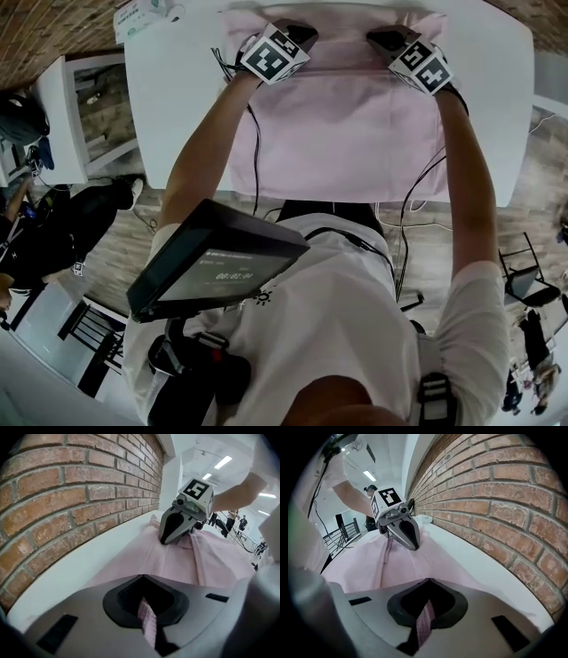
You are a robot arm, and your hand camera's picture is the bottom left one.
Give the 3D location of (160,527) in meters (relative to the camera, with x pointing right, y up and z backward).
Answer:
(0.058, 0.054, -0.192)

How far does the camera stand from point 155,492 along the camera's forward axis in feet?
1.829

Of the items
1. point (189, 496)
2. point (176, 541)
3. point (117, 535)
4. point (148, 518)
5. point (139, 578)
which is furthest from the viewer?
point (148, 518)

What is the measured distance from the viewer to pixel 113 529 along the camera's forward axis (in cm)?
25.7

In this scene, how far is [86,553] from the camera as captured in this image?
0.147 m

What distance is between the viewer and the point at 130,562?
0.448 feet

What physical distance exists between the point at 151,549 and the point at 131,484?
1.107ft

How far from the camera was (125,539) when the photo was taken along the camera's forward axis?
19.9 centimetres

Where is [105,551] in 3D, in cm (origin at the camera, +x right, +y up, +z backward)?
(-8.2, -1.2, -15.7)

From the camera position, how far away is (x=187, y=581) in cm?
11.4

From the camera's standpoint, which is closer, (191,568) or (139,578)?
(139,578)

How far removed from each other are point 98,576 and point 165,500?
937 mm

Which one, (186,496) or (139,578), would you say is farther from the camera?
(186,496)

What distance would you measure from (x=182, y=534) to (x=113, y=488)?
0.287 m

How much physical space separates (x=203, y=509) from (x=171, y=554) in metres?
0.130

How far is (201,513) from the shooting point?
12.0cm

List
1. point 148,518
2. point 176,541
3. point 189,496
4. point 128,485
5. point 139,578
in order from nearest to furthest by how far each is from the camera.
point 139,578
point 189,496
point 176,541
point 128,485
point 148,518

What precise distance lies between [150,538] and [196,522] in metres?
0.128

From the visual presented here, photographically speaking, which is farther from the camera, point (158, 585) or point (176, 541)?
point (176, 541)

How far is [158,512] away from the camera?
0.534 meters

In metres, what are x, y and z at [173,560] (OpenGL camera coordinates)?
(0.073, -0.033, -0.142)

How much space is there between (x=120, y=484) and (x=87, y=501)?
0.523ft

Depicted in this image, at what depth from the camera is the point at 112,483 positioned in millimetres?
191
